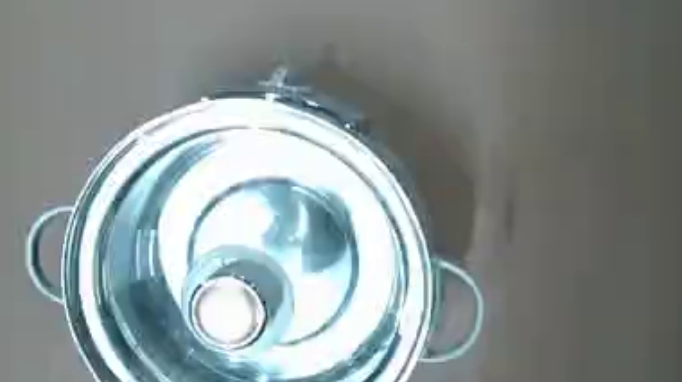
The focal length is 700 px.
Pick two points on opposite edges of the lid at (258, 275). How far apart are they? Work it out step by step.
Real size ≈ 24.4 cm
Edges: (75, 337), (419, 222)
Size in the image = √((419 − 75)² + (337 − 222)²) = 363 px
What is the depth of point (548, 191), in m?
0.563
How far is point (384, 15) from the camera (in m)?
0.541
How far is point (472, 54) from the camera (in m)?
0.545
